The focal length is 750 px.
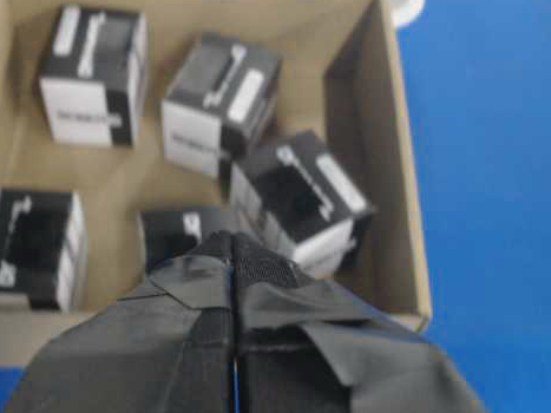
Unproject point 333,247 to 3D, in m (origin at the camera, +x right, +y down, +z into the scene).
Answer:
(0.026, 0.019, 0.344)

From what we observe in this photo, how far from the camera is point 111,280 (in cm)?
36.0

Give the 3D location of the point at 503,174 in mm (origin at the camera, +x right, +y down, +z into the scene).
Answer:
(127, -18, 424)

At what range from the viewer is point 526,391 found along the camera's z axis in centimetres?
35.2

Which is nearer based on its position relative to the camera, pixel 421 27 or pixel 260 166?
pixel 260 166

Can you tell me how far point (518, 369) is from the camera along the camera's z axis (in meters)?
0.36

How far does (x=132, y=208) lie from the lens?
1.258 ft

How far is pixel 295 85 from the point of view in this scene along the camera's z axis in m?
0.44

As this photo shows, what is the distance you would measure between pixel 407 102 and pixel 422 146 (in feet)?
0.11

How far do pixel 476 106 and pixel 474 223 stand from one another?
0.275 feet

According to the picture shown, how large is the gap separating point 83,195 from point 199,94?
81 millimetres

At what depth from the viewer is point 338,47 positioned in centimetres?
43.2

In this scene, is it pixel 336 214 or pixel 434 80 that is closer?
pixel 336 214

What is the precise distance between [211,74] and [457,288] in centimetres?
16.3

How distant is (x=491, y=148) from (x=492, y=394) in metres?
0.15

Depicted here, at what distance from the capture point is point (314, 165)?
34.7 centimetres

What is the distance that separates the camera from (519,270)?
1.276ft

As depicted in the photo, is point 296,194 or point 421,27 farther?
point 421,27

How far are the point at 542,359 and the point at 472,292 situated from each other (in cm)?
4.5

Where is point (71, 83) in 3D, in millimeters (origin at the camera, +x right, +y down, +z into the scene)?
(-99, -60, 362)

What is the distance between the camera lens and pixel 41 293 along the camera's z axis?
0.30 m
